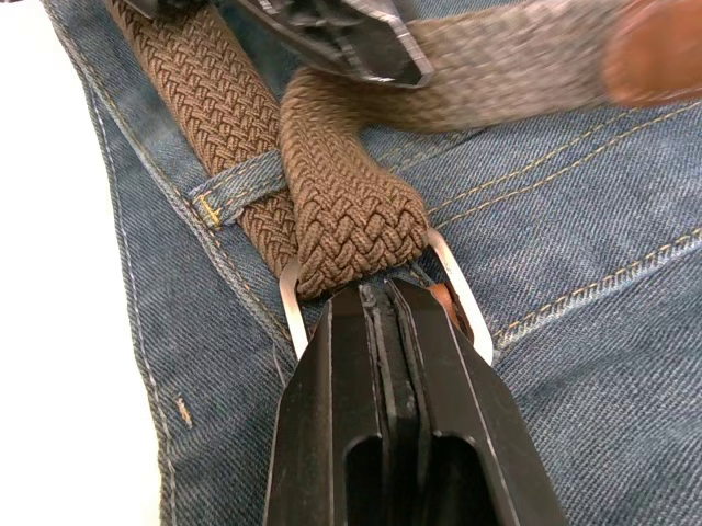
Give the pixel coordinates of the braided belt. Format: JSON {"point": [207, 87]}
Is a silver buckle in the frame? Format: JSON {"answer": true}
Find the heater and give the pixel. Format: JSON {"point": null}
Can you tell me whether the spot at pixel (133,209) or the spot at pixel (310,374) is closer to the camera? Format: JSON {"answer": "spot at pixel (310,374)"}
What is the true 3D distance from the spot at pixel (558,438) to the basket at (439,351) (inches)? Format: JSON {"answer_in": null}
